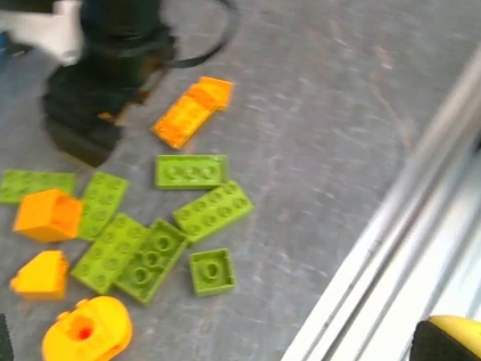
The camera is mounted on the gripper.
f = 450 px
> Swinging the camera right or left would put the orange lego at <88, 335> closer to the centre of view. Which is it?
Left.
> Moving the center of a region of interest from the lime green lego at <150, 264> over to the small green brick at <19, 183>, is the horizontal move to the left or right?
Left.
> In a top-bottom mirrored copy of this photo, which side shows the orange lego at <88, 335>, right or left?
Left.
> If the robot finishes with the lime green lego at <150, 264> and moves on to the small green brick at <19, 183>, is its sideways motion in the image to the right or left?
Left.
